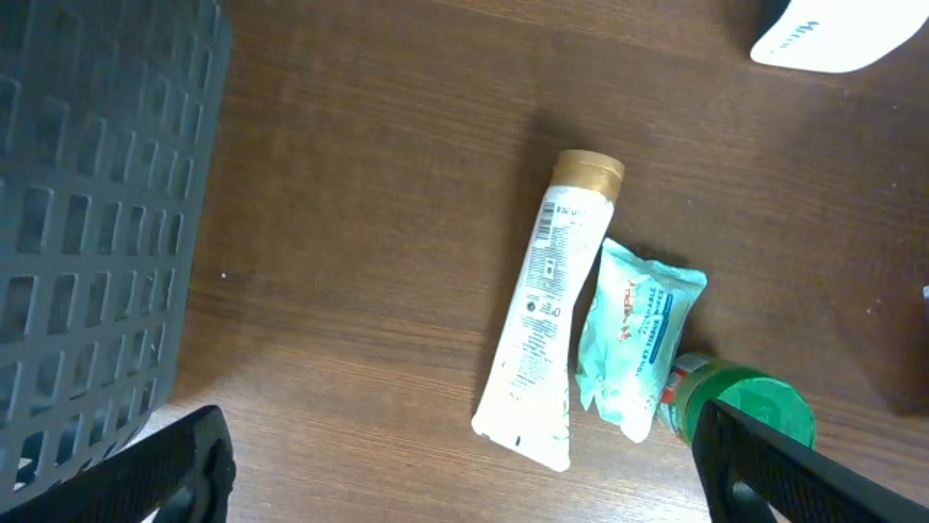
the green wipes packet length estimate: 0.114 meters
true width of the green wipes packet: 0.063 meters
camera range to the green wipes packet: 0.320 meters
